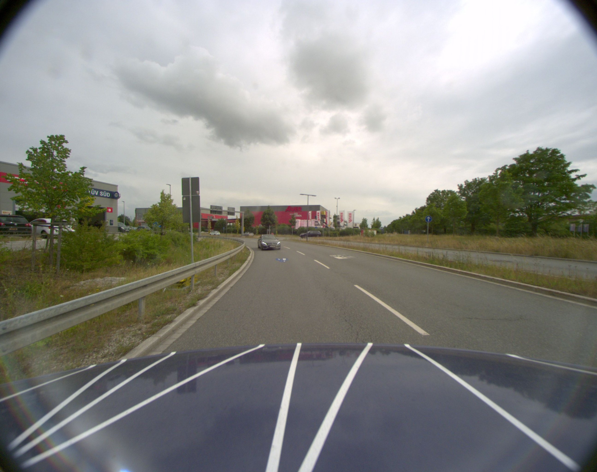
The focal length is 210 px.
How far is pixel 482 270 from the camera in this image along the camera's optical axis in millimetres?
7485

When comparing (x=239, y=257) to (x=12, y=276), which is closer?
(x=12, y=276)

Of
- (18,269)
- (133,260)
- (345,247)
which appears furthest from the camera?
(345,247)

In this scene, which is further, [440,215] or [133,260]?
[440,215]

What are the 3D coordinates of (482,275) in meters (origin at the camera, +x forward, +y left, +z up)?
(6.87, -6.00, -1.22)

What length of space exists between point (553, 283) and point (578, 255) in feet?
22.7

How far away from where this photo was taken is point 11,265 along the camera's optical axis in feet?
25.5

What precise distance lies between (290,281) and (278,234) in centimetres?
5016

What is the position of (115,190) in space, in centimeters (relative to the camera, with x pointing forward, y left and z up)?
(3067, 2694, 693)

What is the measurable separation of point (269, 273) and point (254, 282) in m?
1.66

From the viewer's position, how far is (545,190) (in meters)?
23.6

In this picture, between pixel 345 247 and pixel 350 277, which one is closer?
pixel 350 277

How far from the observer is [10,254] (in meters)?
7.10

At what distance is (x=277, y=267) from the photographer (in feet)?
34.5

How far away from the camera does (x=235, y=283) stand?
24.0 feet

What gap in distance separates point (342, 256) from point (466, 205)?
39.6 metres

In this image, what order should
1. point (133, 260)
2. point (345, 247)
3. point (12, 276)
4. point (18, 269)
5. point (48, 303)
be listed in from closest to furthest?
point (48, 303) < point (12, 276) < point (18, 269) < point (133, 260) < point (345, 247)

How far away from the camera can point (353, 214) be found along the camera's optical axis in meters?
58.2

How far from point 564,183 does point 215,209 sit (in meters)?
56.2

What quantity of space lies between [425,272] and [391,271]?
1.16m

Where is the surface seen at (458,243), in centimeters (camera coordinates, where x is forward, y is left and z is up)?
(1812, -1372, -42)

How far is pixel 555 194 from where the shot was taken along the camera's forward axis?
76.0ft

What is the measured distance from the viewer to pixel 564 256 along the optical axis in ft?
32.0
